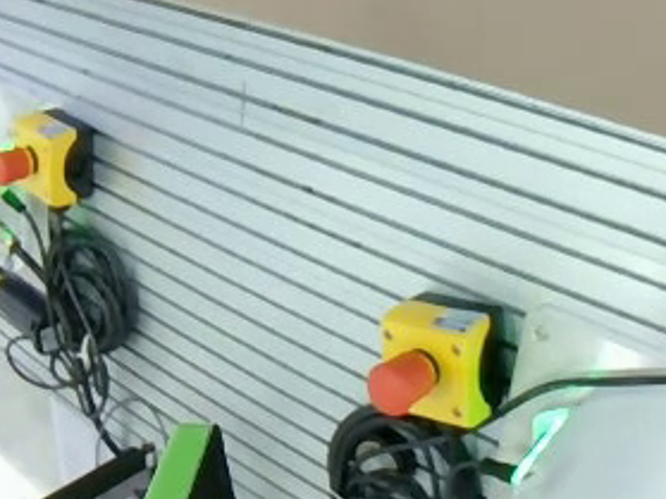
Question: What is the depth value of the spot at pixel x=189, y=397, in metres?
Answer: 0.930 metres

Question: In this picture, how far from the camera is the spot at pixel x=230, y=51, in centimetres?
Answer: 72.2 centimetres

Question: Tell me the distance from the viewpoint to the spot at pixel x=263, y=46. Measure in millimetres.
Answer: 694 millimetres

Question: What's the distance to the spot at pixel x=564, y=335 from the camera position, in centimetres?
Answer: 59.8 centimetres

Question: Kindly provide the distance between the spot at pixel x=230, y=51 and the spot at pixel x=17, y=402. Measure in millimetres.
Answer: 1870 millimetres

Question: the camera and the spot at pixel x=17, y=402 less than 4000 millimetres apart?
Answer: yes

